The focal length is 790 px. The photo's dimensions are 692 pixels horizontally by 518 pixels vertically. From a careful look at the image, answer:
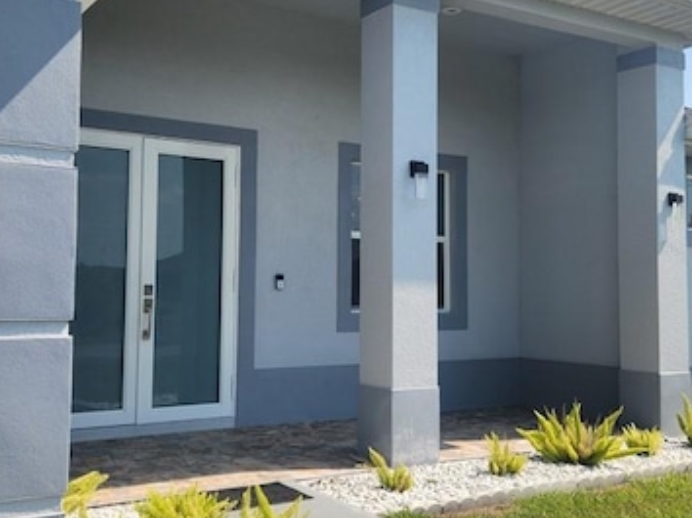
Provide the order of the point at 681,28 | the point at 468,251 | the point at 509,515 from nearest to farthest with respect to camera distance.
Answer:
the point at 509,515, the point at 681,28, the point at 468,251

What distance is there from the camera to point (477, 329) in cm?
895

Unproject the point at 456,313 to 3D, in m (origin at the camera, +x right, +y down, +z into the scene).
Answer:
(1.22, 0.60, 8.77)

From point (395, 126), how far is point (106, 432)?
3.55 meters

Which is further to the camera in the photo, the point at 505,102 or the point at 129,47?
the point at 505,102

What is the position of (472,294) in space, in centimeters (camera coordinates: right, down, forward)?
(141, 39, 893)

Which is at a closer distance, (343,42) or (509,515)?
(509,515)

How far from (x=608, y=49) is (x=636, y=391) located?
352 cm

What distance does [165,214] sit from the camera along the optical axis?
706cm

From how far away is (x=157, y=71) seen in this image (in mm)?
6947

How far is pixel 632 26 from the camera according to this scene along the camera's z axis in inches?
288

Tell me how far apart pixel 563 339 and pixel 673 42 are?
3270mm

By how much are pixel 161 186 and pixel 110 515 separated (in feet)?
10.6

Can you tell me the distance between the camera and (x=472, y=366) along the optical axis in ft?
29.1

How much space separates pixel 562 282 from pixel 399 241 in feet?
11.5

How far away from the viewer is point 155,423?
6948mm

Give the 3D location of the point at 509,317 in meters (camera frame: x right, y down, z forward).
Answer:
(1.89, 0.67, 9.21)

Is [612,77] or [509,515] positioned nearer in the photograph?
[509,515]

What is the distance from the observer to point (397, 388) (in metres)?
5.88

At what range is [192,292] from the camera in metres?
7.19

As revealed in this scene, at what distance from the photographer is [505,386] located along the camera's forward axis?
30.0 feet

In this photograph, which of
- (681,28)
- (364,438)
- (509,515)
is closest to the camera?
(509,515)

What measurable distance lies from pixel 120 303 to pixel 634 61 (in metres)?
5.39
